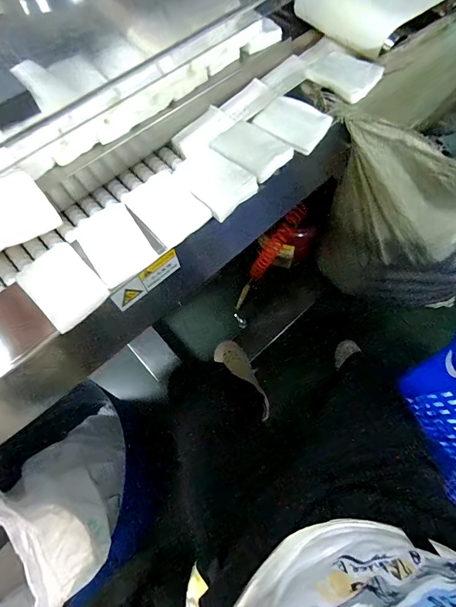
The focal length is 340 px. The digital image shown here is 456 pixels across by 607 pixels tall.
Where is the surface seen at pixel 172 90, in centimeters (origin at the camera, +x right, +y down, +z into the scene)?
(-8.6, -33.5, 53.0)

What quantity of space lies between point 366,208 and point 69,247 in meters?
0.559

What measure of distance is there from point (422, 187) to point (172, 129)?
473 millimetres

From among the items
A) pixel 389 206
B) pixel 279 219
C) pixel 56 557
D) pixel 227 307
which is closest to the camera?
pixel 56 557

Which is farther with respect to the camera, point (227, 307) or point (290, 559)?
point (227, 307)

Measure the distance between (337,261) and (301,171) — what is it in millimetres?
304

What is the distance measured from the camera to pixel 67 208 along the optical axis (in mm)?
549

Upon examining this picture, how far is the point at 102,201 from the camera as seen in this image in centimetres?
55.6

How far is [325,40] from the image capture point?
0.639m

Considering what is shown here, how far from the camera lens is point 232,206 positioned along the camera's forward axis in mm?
445

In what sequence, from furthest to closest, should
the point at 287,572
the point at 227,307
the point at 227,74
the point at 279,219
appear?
the point at 227,307
the point at 279,219
the point at 227,74
the point at 287,572

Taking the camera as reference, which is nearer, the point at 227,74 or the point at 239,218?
the point at 227,74

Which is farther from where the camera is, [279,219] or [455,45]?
[279,219]

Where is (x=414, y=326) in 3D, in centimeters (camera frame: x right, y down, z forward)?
(52.7, 6.6, 95.6)

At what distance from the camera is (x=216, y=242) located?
4.039 ft

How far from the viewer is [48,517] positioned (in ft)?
1.735

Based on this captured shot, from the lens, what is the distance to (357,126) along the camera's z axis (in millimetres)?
535

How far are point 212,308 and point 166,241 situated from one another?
856 millimetres

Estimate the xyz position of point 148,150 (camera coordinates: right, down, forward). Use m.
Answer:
(-0.142, -0.274, 0.604)

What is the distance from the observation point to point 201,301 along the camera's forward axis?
126.8 centimetres

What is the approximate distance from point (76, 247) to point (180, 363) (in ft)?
2.660

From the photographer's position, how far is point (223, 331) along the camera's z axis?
50.88 inches

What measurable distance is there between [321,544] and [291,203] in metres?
0.927
